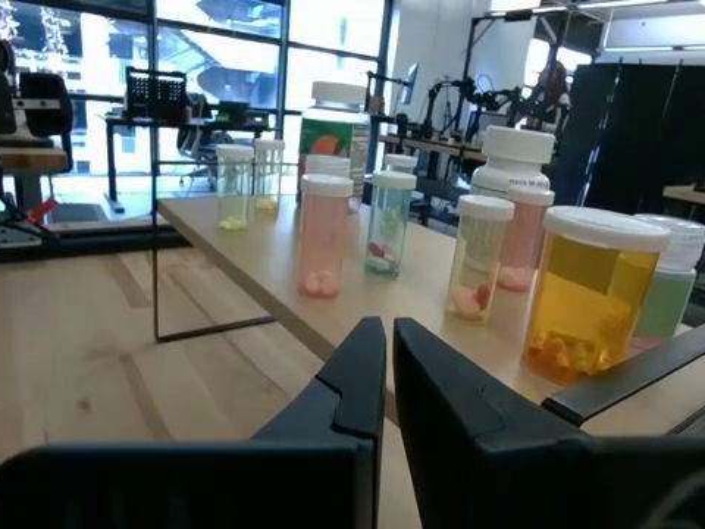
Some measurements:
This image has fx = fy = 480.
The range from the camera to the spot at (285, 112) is 452.8 cm.
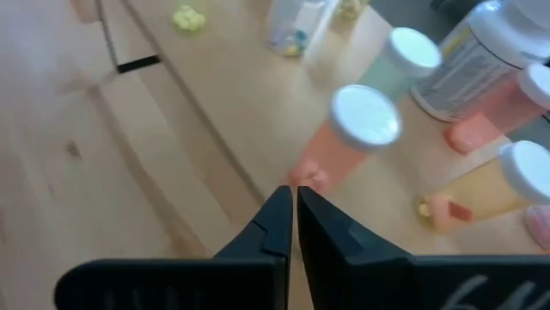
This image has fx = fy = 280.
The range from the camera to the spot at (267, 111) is 16.6 cm.
